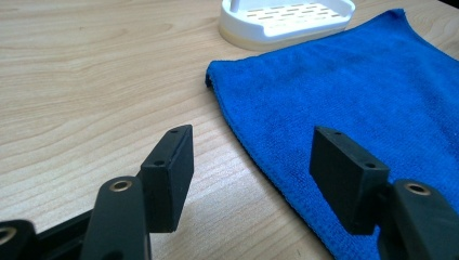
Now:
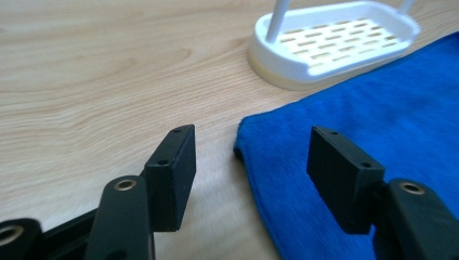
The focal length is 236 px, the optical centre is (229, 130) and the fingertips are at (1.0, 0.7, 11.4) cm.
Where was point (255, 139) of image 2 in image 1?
[221, 76]
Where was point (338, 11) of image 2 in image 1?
out of view
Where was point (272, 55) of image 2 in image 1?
[235, 21]
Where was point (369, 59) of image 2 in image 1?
[317, 27]
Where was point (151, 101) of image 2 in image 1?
[141, 55]
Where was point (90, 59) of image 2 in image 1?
[90, 29]
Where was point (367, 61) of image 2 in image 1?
[315, 29]
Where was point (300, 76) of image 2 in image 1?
[259, 37]
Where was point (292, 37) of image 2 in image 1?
[254, 13]
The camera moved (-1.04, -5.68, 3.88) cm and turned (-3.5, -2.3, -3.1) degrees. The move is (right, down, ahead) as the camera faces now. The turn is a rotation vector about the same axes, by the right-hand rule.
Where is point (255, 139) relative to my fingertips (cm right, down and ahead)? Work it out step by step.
Match in image 1: (221, 76)
Lens distortion: small
With the camera's turn undone = (221, 76) rotated by (3.5, 2.3, 3.1) degrees = (234, 61)
Parallax in y = 61 - 139 = -78 px
Pixels from centre = 61 - 130 = -69 px
Depth = (focal length * move down - pixels from centre * move ahead) / parallax = (236 * (-5.68) - (-69) * 3.88) / (-78) = (-1340.48 - (-267.72)) / (-78) = -1072.76 / (-78) = 13.8 cm
Right of the camera = (x - centre x) * depth / focal length = (255 - 229) * 13.8 / 236 = 1.5 cm
Down from the camera = (y - centre y) * depth / focal length = (139 - 130) * 13.8 / 236 = 0.5 cm
From the fingertips = (right, down, depth) - fingertips = (1.5, 0.5, 13.8) - (1.0, 0.7, 11.4) = (0.5, -0.2, 2.4) cm
Between the fingers? no
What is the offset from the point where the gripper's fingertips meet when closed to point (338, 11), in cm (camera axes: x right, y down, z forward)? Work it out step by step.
Match in image 1: out of view, so can't triangulate
Estimated depth ~ 22.2 cm
Right of the camera = (x - centre x) * depth / focal length = (338 - 229) * 22.2 / 236 = 10.3 cm
Down from the camera = (y - centre y) * depth / focal length = (11 - 130) * 22.2 / 236 = -11.2 cm
From the fingertips = (right, down, depth) - fingertips = (10.3, -11.2, 22.2) - (1.0, 0.7, 11.4) = (9.3, -11.9, 10.8) cm
Between the fingers? no
